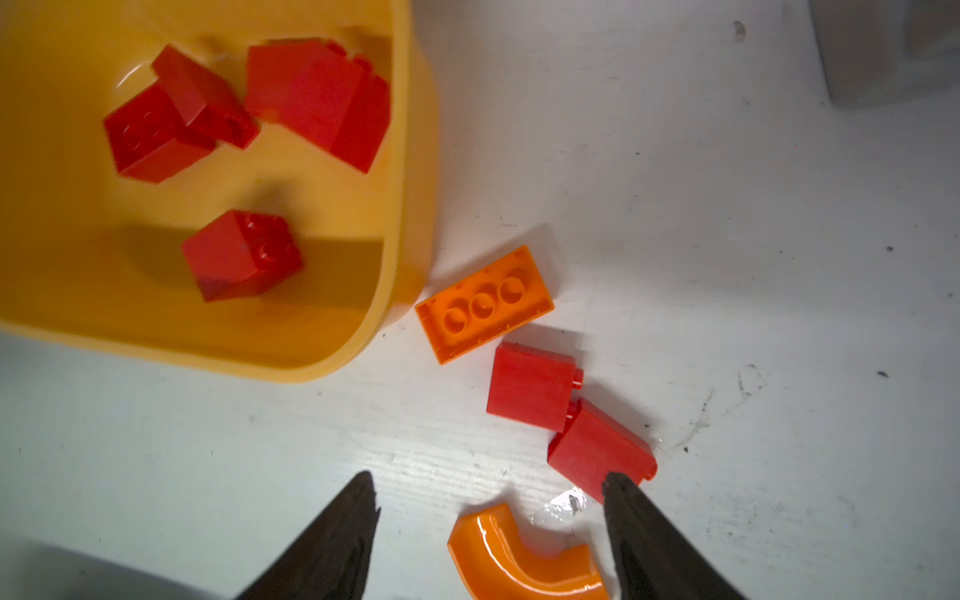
Q: Is it untrue that the red lego at pixel (241, 255) is not left of the orange brick at pixel (501, 296)?
A: yes
Q: If the aim is to nudge the red lego at pixel (241, 255) so it ends up further from the orange brick at pixel (501, 296), should the gripper contact the red lego at pixel (241, 255) on its left or right side from the camera's perspective?
A: right
